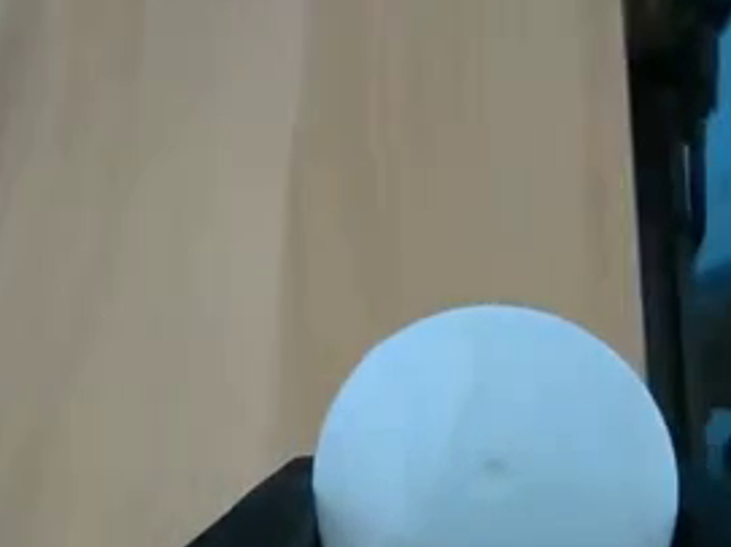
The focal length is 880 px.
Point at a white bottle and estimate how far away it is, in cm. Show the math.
Position in the image: (497, 486)
Edge pixels: (316, 503), (675, 503)
Size in the image = 675 − 316 = 359 px
Real size ≈ 3.7 cm
Distance from the camera = focal length × real size ÷ size in the image = 880 × 3.7 ÷ 359 = 9.1 cm
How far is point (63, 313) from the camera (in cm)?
25.2
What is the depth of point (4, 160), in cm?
26.6
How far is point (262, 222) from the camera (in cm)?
26.9
